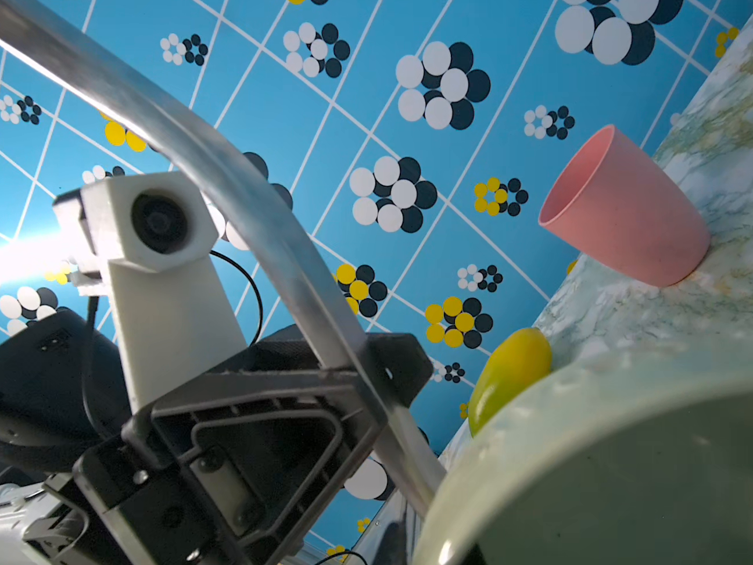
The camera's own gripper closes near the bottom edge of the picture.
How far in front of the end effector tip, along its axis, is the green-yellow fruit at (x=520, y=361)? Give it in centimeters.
25.7 centimeters.
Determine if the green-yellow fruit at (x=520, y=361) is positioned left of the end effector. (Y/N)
N.
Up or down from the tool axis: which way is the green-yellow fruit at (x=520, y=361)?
Down.
